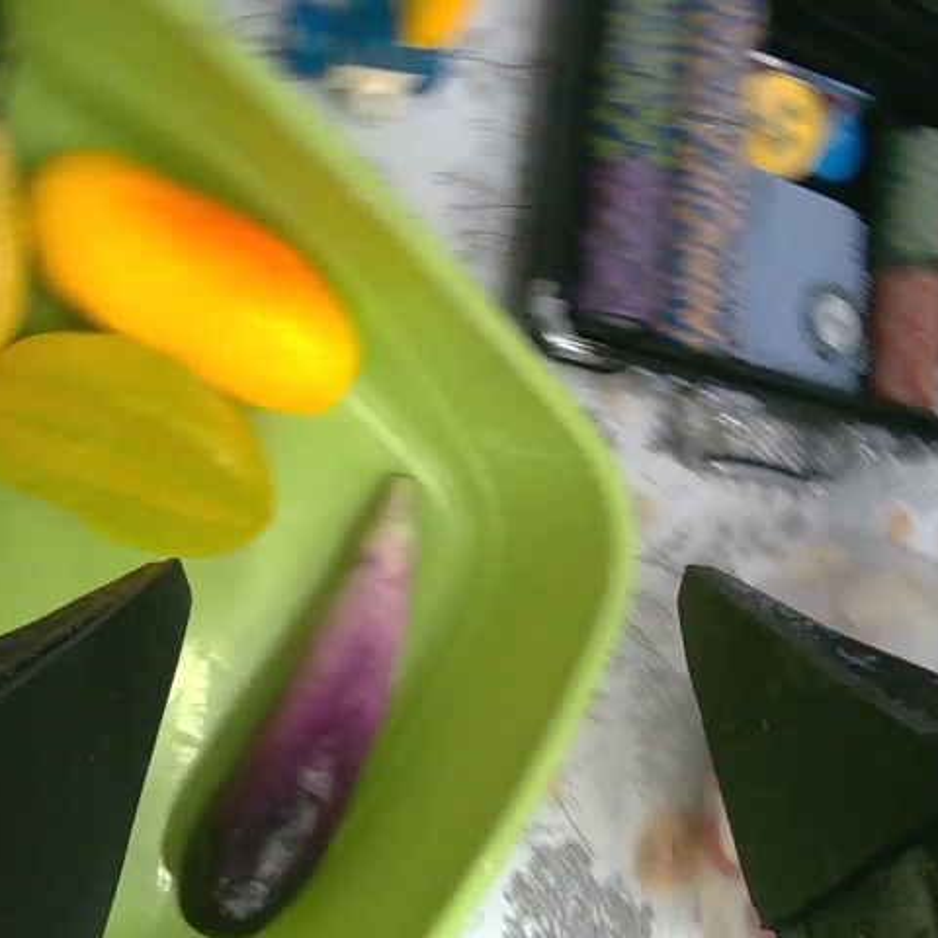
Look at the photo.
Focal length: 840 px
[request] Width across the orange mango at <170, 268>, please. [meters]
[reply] Around 0.051 meters across.
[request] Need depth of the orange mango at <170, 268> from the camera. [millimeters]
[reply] The depth is 252 millimeters.
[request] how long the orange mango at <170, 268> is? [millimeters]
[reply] Best guess, 111 millimeters.
